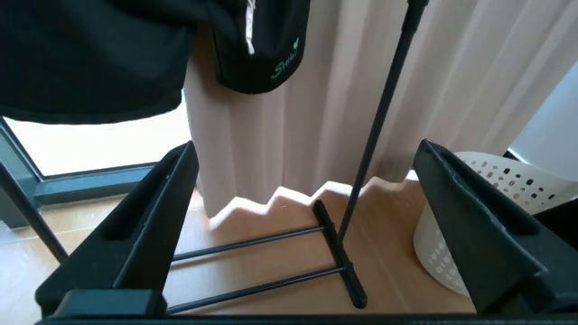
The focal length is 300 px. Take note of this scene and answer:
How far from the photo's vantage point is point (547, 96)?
1.20 meters

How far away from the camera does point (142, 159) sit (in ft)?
4.04

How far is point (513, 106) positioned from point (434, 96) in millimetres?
461

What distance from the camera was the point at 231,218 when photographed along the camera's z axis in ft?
3.72

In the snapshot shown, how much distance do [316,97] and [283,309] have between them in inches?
25.55

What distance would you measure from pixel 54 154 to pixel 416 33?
1.33m

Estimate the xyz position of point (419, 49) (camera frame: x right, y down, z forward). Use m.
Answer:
(0.397, -0.344, 0.903)

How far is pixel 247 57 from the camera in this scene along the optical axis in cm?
50.8

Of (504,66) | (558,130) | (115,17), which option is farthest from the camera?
(558,130)

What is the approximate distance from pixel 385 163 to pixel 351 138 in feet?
0.80

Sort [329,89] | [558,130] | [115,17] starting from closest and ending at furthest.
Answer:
[115,17] → [329,89] → [558,130]

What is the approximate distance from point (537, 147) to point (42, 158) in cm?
204.0

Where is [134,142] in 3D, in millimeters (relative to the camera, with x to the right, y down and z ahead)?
(-616, -78, 1173)

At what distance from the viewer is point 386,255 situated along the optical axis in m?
1.07

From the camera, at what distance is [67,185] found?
44.30 inches

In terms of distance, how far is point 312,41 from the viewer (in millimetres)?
779

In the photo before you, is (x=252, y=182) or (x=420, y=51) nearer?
(x=420, y=51)

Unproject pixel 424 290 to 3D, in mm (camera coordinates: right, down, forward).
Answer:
(446, 425, 977)

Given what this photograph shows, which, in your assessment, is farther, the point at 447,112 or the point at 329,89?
the point at 447,112

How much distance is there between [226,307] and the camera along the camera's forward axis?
0.89 meters

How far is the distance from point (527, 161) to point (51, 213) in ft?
6.59

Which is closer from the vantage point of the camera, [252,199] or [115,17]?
[115,17]

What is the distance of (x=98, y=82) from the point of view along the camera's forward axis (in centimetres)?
35.6
